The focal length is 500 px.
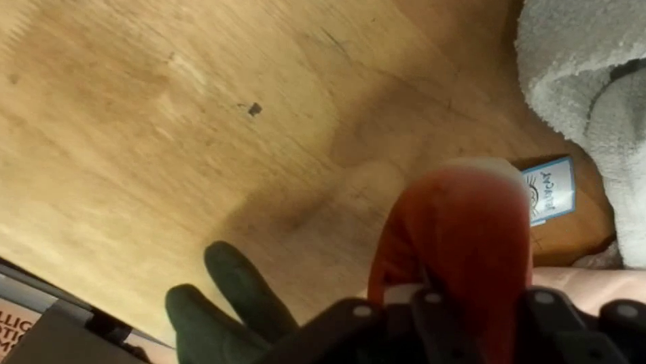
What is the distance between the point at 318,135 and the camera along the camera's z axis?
23.4 centimetres

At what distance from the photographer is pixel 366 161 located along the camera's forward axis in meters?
0.239

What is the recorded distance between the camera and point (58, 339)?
699 mm

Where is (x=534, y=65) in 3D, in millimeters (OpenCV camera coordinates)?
(80, -44, 185)

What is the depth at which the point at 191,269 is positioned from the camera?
271 millimetres

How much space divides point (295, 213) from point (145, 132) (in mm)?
79

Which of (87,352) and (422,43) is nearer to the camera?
(422,43)

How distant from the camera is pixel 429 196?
0.470ft

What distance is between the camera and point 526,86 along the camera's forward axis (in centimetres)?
19.0

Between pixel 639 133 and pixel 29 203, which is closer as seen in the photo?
pixel 639 133

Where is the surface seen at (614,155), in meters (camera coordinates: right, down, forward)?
(0.118, -0.011, 0.192)

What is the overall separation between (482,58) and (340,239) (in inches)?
4.43

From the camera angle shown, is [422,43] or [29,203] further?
[29,203]

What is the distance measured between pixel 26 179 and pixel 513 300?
0.228 metres

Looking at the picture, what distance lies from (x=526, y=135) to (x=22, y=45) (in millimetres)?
222

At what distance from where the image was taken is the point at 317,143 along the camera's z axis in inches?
9.30

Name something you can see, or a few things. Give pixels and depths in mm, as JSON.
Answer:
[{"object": "white tag", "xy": [551, 190], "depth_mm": 240}]

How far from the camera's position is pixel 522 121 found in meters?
0.228
